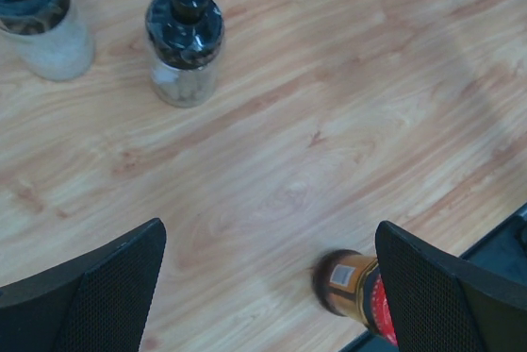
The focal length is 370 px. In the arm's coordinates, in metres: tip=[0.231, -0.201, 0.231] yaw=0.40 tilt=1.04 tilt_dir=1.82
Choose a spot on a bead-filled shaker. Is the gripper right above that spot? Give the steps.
Bead-filled shaker: at (185, 25)
Where the gripper would land: (216, 234)
Gap right in the image ≈ -0.037 m
Gap up in the image ≈ 0.145 m
Image right, in the arm's axes = (cos(yaw), sin(yaw)) = (cos(0.40), sin(0.40)) = (0.921, 0.389)
Image up, in the arm's axes = (-sin(yaw), cos(yaw)) = (-0.389, 0.921)
Move = gap right × image right + gap up × image up = -0.037 × (0.921, 0.389) + 0.145 × (-0.389, 0.921) = (-0.090, 0.119) m
Target = tip + move = (0.231, -0.201) + (-0.090, 0.119) = (0.141, -0.082) m
Distance to move = √((-0.090)² + 0.119²) = 0.149 m
Lined up (within 0.02 m)? 0.149 ≥ 0.02, so no
